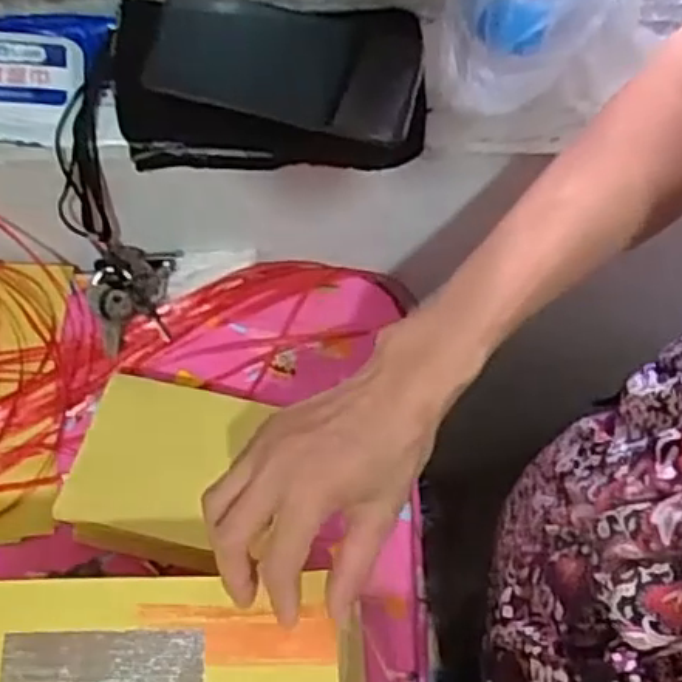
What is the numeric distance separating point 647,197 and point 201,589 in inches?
11.52

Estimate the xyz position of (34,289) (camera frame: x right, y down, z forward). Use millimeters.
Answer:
(-242, -40, 680)

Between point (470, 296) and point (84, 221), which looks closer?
point (470, 296)

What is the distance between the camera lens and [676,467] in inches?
13.97

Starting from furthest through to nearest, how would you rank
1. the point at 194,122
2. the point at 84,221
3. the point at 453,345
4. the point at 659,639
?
the point at 84,221, the point at 194,122, the point at 453,345, the point at 659,639

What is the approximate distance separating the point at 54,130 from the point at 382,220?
0.233 meters

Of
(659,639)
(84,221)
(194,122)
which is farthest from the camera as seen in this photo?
(84,221)

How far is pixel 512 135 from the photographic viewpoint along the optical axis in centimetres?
57.8

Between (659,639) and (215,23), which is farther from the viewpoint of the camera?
(215,23)

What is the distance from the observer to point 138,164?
55.6cm

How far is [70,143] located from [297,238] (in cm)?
17.9

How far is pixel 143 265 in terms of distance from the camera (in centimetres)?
66.5

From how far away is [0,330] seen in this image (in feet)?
2.162

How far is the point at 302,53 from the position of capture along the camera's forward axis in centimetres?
62.2

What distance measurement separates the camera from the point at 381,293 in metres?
0.686

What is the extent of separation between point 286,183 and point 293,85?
4.07 inches

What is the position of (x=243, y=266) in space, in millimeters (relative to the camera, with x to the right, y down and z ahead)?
(-76, -57, 680)

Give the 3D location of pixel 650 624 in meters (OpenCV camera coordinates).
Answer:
(0.123, 0.113, 0.349)

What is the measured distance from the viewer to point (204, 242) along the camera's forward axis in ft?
2.189

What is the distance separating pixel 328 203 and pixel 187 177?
10.3 centimetres

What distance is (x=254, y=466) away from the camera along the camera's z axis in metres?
0.416

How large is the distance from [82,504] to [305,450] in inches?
8.55

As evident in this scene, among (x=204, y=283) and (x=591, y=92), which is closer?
(x=591, y=92)
